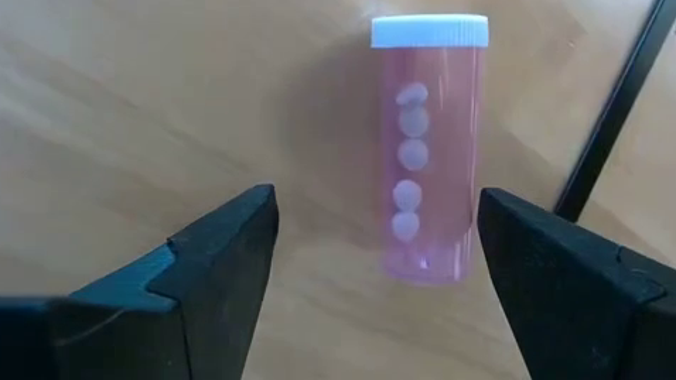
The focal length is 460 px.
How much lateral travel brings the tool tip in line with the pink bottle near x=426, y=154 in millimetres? Right by 10 mm.
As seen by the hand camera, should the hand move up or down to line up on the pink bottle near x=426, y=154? Up.
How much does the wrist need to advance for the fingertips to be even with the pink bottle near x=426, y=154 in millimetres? About 5 mm.
